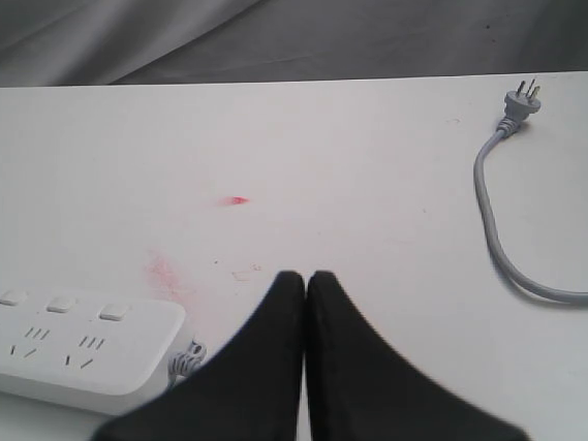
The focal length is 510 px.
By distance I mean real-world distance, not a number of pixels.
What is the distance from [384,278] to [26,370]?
0.785 feet

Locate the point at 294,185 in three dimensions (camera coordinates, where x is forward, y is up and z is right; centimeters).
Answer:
(49.4, 3.4, 0.0)

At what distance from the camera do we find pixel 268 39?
48.25 inches

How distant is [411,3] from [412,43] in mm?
93

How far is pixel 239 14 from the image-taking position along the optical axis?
119.6 centimetres

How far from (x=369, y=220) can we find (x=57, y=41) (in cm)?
120.8

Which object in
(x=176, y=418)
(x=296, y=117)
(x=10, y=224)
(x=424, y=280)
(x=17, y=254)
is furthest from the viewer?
(x=296, y=117)

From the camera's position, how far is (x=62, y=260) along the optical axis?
44.3 cm

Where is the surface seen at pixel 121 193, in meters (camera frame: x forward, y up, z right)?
(0.521, 0.028, -0.176)

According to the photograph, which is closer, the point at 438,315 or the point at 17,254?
the point at 438,315

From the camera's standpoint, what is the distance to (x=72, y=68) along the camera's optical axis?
1.337 metres

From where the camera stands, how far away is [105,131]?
0.647 meters

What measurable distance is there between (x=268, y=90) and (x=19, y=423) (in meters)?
0.503

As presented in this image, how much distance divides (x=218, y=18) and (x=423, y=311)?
1.055 metres

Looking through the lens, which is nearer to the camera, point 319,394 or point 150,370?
point 319,394

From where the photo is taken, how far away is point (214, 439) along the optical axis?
5.4cm

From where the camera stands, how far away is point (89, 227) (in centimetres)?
47.9

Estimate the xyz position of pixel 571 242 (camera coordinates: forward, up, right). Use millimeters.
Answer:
(386, -16, 209)

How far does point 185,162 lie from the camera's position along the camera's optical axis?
0.557m

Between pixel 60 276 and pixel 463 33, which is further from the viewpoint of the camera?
pixel 463 33

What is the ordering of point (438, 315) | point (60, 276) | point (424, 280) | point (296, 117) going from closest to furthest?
1. point (438, 315)
2. point (424, 280)
3. point (60, 276)
4. point (296, 117)

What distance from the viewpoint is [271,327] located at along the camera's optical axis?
0.293 ft

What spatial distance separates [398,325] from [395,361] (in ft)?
0.897
